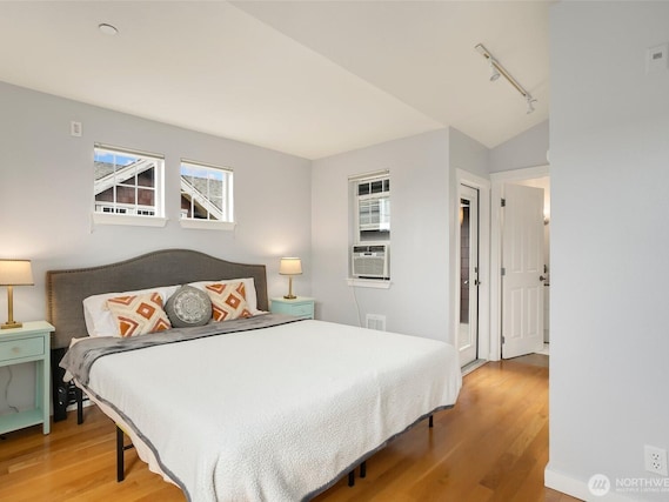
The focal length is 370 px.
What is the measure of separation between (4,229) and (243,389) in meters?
2.33

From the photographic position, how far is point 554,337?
206 centimetres

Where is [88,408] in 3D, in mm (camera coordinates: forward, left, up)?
(2937, 2009, -1287)

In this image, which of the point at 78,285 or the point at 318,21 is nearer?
the point at 318,21

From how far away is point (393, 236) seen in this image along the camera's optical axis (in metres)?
4.08

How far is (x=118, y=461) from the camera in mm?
1980

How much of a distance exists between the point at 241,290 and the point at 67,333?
1.43 m

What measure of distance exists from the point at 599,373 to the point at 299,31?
247cm

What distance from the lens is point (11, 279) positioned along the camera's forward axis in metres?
2.37

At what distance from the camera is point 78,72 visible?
2463 mm

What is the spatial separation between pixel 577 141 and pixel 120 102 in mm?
3246

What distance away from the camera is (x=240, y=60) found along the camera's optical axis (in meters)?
2.44

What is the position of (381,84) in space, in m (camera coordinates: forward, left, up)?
(2.83, -0.35, 1.27)

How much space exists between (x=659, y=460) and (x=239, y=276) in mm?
3410

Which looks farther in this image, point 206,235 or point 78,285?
point 206,235

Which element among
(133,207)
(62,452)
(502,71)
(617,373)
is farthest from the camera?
(133,207)

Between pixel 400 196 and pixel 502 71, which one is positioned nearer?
pixel 502 71

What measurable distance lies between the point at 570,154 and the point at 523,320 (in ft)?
10.1

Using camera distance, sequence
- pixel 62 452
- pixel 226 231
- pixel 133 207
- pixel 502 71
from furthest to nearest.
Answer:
pixel 226 231 > pixel 133 207 > pixel 502 71 > pixel 62 452

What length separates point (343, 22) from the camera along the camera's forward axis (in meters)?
2.15

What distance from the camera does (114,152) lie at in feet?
10.5

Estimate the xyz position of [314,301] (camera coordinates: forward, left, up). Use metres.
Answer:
(4.60, 0.26, -0.63)

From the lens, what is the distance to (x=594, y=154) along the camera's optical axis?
1.94m
